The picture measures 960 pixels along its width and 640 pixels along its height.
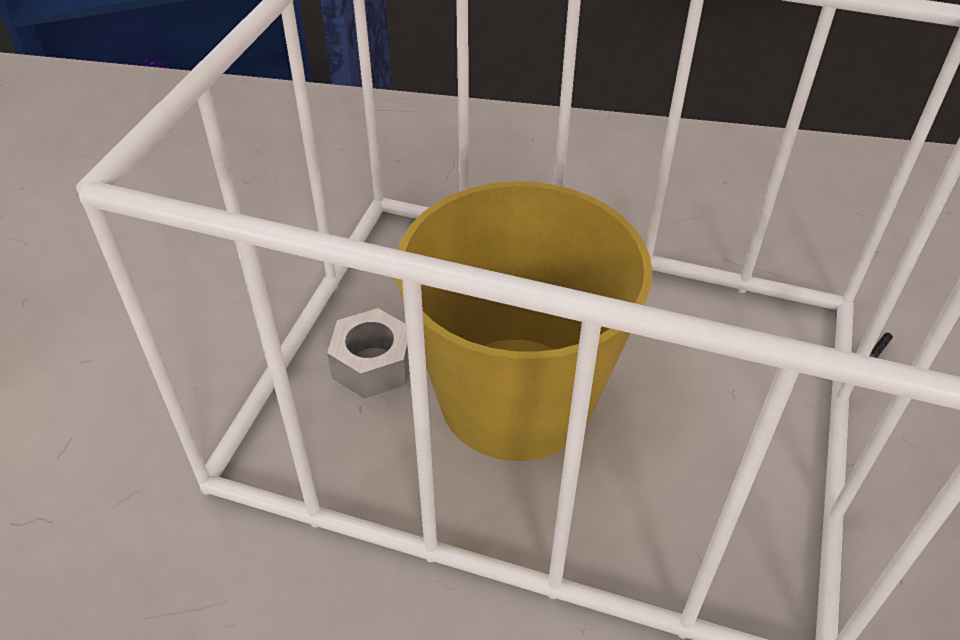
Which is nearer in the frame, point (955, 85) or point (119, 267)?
point (119, 267)

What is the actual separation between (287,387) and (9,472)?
0.151 meters

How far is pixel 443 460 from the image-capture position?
1.156 ft

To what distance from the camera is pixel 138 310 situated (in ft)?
0.878

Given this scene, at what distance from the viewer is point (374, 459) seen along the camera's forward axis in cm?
35.3

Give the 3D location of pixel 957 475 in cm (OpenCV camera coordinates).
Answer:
(11.2, 3.6, 20.8)

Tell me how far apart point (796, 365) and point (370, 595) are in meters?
0.182

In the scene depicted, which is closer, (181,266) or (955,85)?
(181,266)

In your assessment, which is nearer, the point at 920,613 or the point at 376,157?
the point at 920,613

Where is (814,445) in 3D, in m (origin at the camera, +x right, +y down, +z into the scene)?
(0.135, 0.051, 0.358)

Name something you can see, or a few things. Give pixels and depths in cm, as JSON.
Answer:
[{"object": "nut", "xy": [367, 337], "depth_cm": 38.7}]

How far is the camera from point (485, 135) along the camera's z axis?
502 millimetres

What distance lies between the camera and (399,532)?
322mm

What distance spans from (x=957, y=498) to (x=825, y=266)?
0.770ft

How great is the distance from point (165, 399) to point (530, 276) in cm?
15.3

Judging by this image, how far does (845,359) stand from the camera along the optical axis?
0.194 metres

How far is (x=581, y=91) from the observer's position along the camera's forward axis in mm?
2178

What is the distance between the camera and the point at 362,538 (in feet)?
1.061
